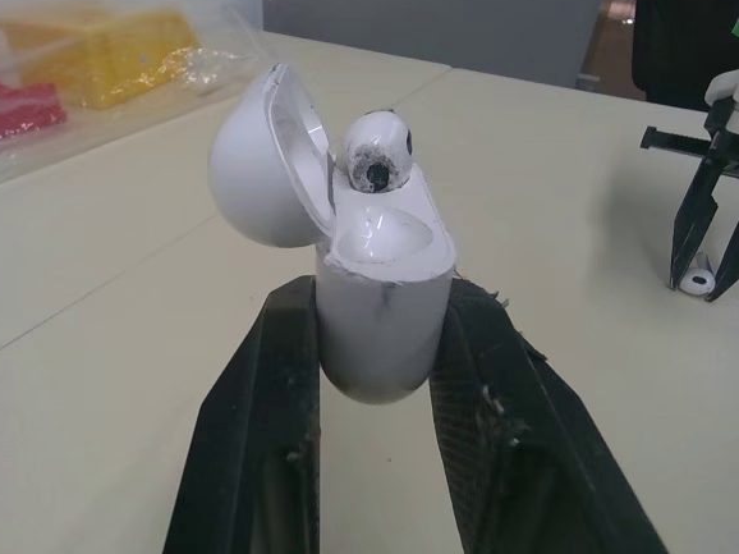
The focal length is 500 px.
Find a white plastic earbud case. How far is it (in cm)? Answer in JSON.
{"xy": [385, 247], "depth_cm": 6.9}
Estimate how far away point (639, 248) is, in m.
0.282
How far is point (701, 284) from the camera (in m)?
0.249
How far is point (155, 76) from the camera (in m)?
0.500
